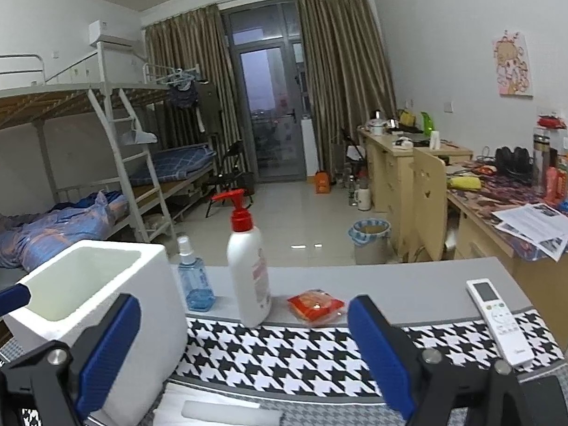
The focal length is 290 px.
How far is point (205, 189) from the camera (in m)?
3.723
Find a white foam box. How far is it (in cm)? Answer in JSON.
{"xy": [76, 287], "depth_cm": 35.9}
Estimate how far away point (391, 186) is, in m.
1.766
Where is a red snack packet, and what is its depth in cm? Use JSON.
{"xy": [313, 306], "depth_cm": 39.2}
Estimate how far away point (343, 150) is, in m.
3.243
